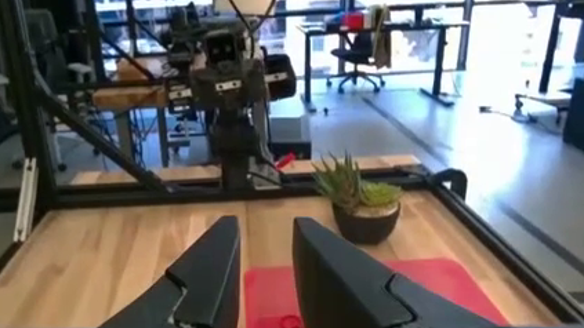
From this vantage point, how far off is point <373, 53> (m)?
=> Approx. 4.216 metres.
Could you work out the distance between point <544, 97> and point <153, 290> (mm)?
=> Approx. 4477 millimetres.
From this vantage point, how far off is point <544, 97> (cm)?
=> Approx. 399.0 centimetres.
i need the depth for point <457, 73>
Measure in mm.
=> Approx. 4942 millimetres.
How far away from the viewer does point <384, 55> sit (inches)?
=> Approx. 167.3 inches.
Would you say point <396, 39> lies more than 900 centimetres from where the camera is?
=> No.
